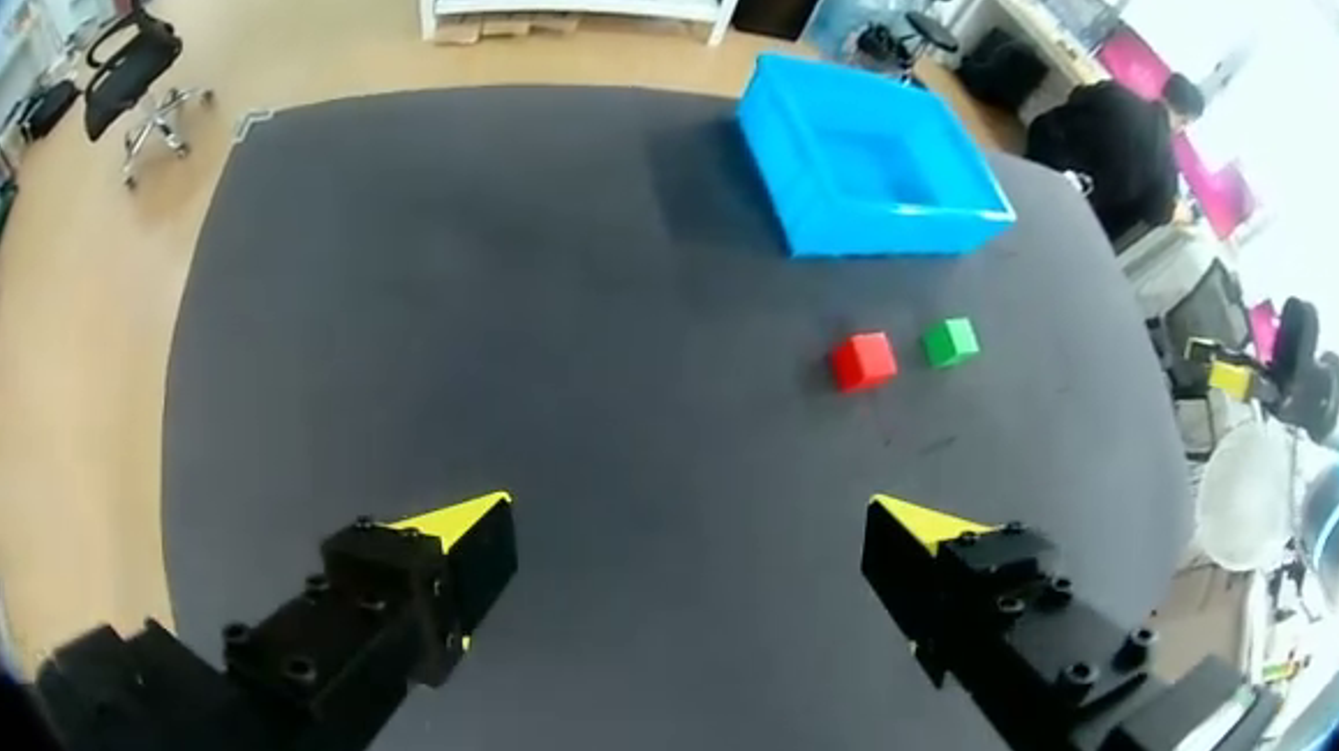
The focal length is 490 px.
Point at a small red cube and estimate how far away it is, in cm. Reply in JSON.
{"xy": [866, 361], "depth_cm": 29.8}
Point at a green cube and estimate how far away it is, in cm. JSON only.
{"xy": [949, 343], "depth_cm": 33.6}
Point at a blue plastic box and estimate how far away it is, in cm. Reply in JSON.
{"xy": [875, 183], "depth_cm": 42.3}
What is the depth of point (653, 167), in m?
0.358
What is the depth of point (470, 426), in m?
0.237
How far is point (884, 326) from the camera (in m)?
0.353
